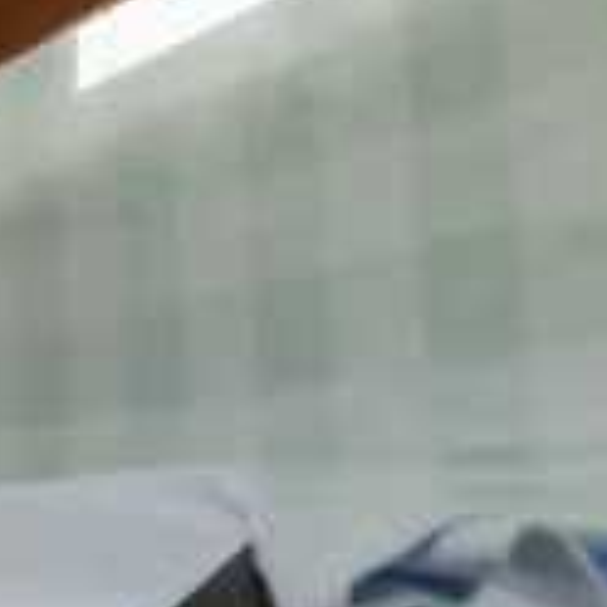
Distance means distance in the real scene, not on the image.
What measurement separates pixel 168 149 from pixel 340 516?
0.167 meters

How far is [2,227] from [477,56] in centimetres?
26.5

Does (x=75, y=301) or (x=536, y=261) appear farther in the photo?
(x=75, y=301)

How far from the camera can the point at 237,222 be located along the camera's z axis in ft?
1.391

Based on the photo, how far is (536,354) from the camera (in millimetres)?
337

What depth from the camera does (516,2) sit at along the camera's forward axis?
0.350 meters

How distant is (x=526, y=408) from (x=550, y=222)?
56mm

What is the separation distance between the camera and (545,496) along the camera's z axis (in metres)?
0.331

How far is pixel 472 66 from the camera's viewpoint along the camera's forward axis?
1.176ft

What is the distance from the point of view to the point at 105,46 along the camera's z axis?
0.485 meters

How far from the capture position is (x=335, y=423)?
15.23 inches

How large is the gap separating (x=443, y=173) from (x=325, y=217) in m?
0.050

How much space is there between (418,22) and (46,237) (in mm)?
212

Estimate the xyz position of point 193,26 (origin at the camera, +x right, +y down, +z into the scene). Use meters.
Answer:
(-0.044, -0.110, 0.448)

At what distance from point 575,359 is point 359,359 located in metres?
0.081

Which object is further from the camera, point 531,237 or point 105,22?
point 105,22

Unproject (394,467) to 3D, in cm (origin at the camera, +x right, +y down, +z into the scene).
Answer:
(3.0, 5.4, 36.9)

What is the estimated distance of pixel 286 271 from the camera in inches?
16.00

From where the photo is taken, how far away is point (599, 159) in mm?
327

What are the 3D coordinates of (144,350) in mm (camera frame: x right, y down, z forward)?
(-65, 19, 456)

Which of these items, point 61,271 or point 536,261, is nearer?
point 536,261
